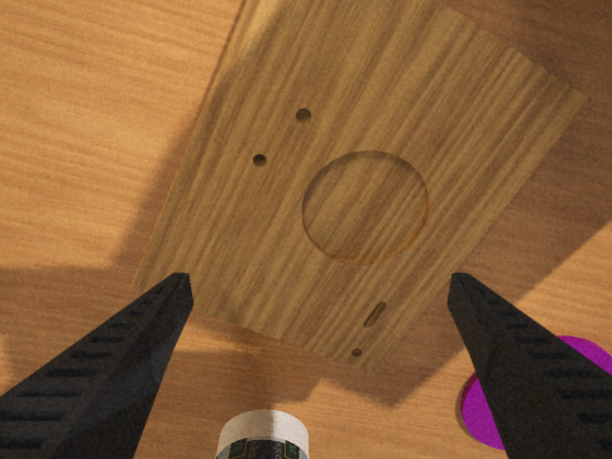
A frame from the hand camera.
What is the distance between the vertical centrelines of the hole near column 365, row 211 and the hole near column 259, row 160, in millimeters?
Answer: 46 millimeters.
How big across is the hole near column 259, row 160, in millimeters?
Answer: 5 millimeters.
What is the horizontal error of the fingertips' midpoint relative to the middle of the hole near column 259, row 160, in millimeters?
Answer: 43 millimeters.
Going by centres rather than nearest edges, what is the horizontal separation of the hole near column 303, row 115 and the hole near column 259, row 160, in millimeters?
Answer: 23 millimeters.
